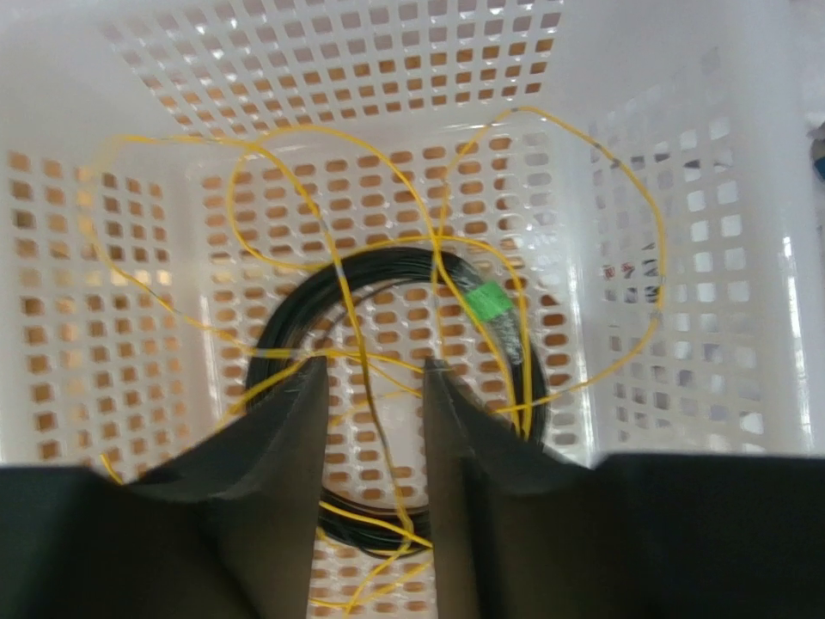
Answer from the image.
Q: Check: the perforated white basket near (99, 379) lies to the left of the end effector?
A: Yes.
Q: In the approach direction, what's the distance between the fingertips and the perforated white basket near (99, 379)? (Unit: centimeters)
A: Around 3.8 cm to go.
